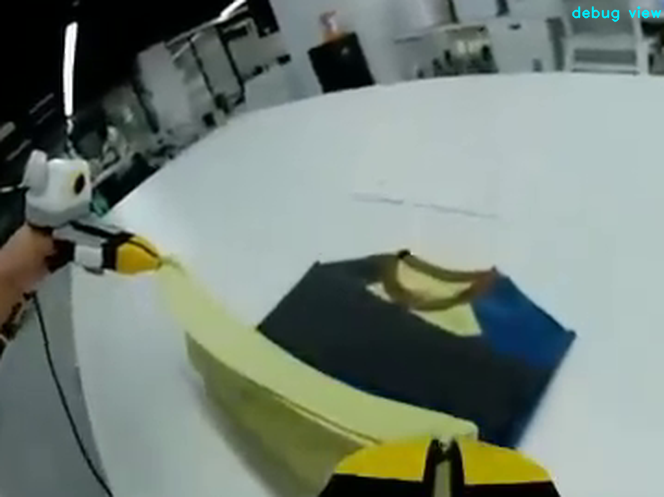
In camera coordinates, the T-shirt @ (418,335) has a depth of 0.35 m.
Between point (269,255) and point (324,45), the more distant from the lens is point (324,45).
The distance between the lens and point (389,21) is 2.62 m.
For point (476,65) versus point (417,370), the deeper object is point (476,65).
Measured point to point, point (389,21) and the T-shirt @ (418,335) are 2.93 m apart.
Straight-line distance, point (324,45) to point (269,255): 2.52 m.
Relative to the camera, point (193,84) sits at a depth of 5.42 m.
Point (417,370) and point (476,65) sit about 2.59 m from each other.
